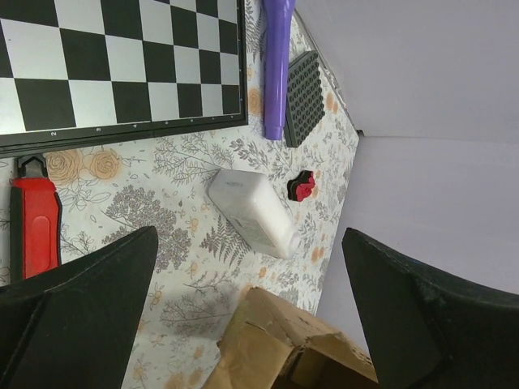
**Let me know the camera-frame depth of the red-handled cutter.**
23.5 centimetres

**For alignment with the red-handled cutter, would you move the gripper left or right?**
left

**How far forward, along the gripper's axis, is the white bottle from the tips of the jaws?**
16.2 centimetres

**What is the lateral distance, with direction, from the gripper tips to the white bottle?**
left by 1.0 centimetres

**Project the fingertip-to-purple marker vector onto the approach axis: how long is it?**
39.2 centimetres

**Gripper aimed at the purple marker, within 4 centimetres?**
no

